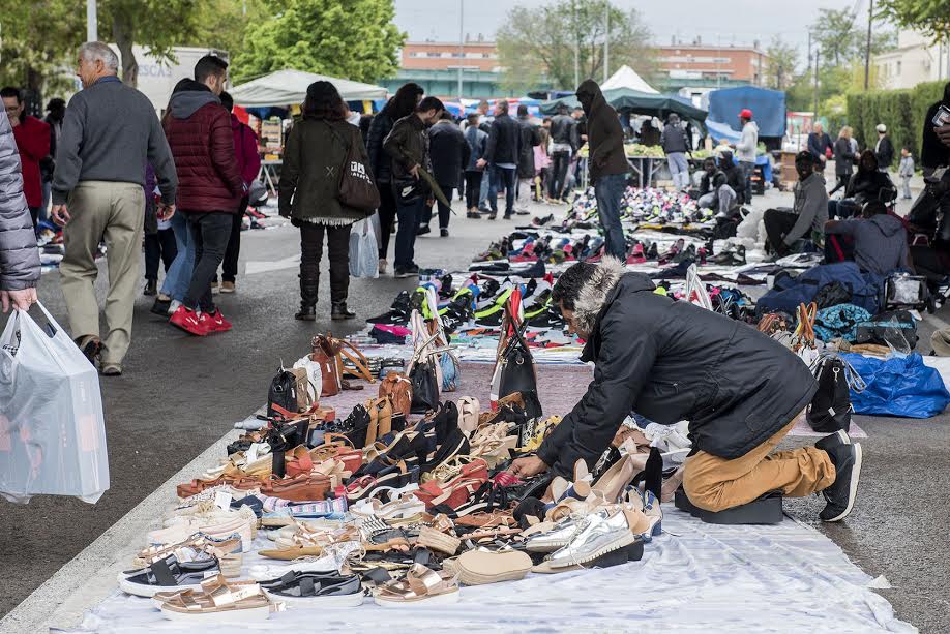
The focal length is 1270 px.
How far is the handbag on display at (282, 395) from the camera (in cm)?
707.4
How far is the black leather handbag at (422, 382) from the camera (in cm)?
743.4
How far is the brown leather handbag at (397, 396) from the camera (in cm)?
709.8
